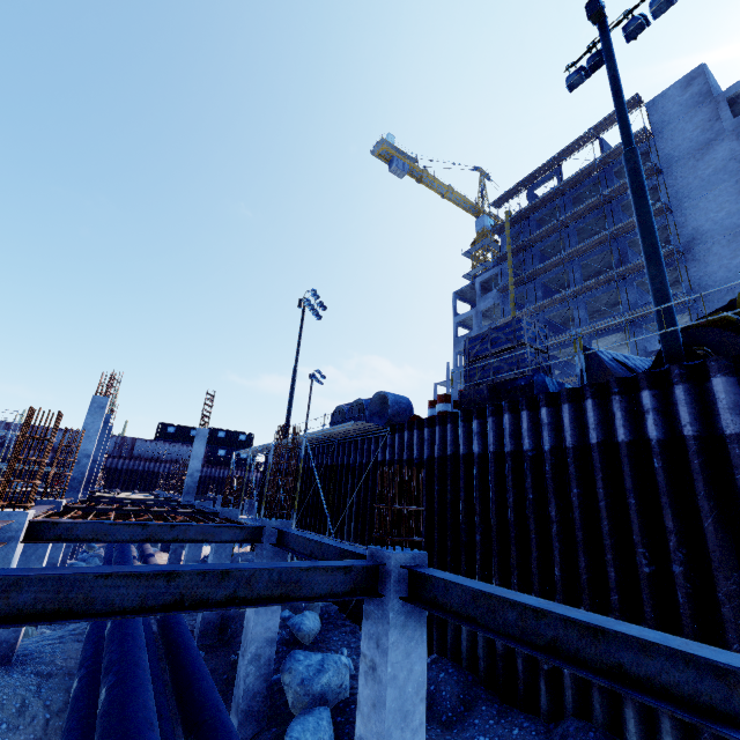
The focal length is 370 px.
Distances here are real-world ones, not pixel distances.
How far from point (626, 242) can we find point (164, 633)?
39.3 metres

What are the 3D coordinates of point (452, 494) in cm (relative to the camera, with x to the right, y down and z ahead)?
(225, 338, 1006)

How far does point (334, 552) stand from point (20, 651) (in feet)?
35.9

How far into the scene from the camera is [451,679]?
8.17 meters

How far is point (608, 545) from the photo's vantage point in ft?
21.8

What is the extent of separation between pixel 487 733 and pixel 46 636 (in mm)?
13096

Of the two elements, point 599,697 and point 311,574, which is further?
point 599,697

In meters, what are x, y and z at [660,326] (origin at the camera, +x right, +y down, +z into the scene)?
(5.81, -0.87, 7.40)

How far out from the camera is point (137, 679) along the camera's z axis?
5.56 m

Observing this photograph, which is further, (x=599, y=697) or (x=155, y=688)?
(x=155, y=688)

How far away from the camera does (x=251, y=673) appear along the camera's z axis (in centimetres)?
787

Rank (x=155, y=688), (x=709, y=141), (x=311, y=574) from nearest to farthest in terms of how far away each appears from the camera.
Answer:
1. (x=311, y=574)
2. (x=155, y=688)
3. (x=709, y=141)

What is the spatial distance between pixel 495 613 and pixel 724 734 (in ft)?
5.77

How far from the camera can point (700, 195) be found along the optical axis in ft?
91.2

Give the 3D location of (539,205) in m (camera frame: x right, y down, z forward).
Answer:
(18.14, -17.65, 39.62)

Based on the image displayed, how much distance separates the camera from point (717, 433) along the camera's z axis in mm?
5828

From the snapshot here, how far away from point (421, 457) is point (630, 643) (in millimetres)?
8900

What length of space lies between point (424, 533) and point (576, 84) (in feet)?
48.4

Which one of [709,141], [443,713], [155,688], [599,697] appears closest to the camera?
[599,697]

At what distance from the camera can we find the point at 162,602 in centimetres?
360

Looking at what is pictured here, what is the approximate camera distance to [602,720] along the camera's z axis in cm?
612

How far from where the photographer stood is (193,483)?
21.3 metres

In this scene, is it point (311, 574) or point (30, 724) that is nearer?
point (311, 574)
